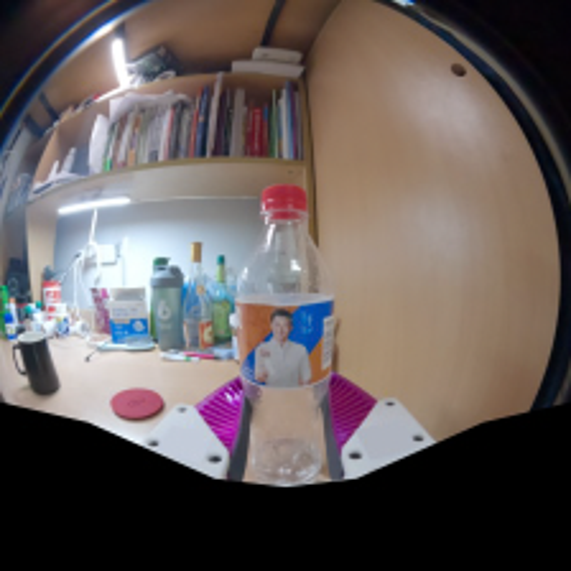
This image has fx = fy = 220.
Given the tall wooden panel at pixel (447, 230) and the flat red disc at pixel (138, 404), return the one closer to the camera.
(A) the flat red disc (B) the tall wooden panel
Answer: B
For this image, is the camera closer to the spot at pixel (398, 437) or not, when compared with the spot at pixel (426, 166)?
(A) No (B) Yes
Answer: B
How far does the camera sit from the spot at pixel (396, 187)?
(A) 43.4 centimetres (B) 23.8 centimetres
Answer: B
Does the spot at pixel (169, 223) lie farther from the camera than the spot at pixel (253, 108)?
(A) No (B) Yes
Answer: B
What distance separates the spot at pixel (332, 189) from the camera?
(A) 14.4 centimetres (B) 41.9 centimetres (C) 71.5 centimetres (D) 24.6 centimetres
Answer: B
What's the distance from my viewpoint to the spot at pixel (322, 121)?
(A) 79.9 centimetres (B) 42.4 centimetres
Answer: B
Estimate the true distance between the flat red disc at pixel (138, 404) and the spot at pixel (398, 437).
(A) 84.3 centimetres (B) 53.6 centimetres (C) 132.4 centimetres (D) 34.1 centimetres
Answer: D
